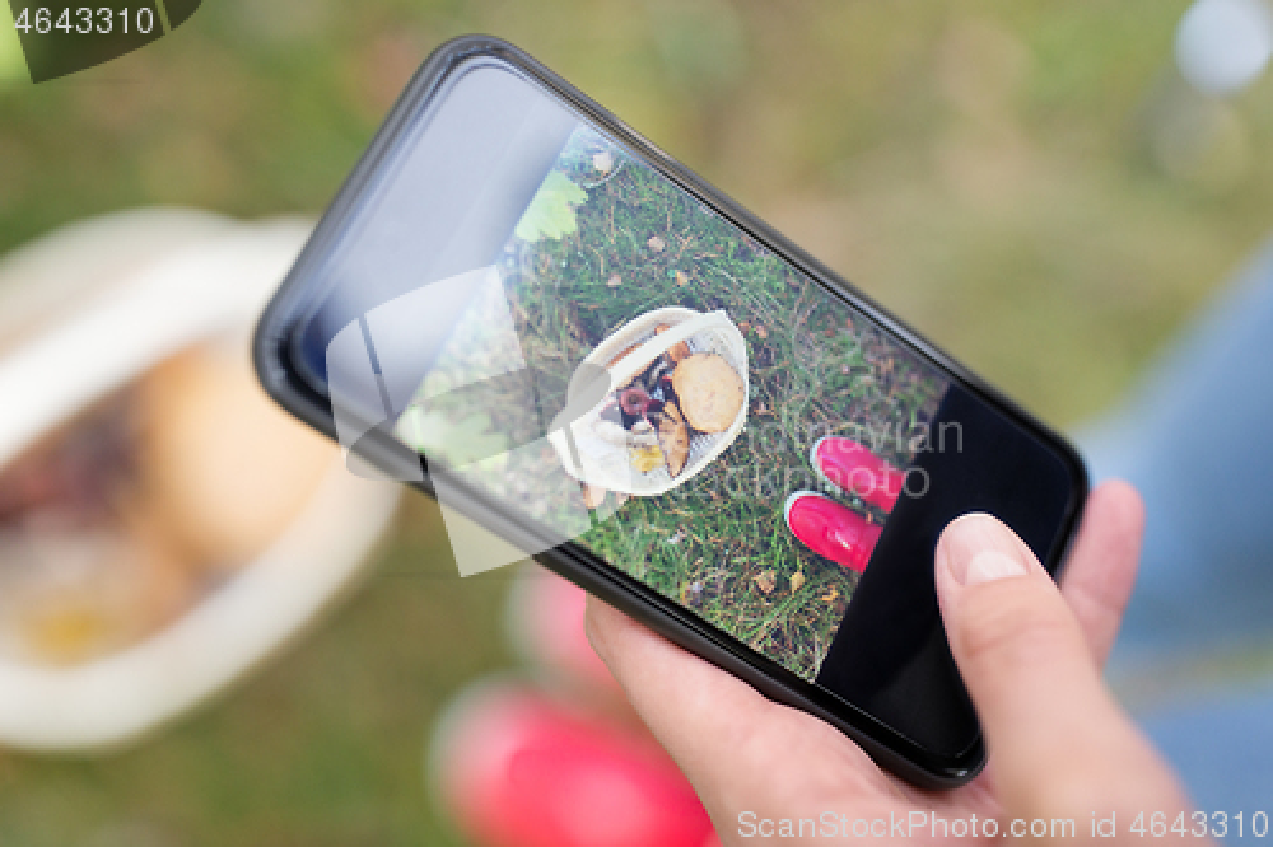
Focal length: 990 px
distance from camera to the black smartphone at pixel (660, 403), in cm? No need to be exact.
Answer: 17cm
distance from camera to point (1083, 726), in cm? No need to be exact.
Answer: 14cm
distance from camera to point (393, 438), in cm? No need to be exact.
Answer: 15cm
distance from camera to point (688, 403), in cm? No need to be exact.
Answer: 17cm
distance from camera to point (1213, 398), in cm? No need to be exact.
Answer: 24cm
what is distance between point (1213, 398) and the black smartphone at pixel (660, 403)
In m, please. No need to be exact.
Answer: 0.16m
